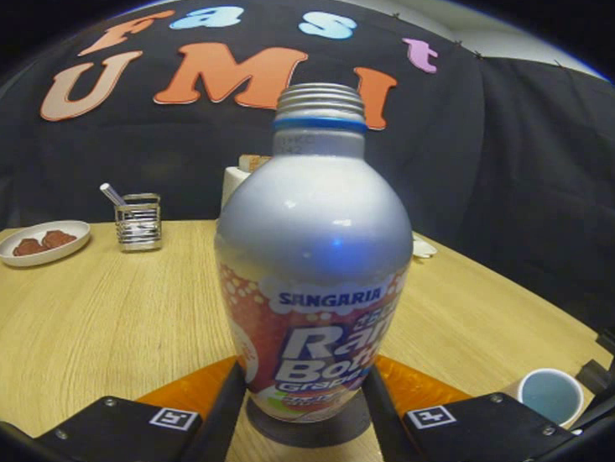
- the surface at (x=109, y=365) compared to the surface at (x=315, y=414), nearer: The surface at (x=315, y=414)
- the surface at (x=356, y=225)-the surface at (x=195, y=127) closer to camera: The surface at (x=356, y=225)
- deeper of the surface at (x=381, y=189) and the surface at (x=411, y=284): The surface at (x=411, y=284)
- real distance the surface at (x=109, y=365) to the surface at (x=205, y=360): 3.1 inches
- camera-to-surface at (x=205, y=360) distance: 6.0 inches
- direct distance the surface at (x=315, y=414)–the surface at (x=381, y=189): 5.3 inches
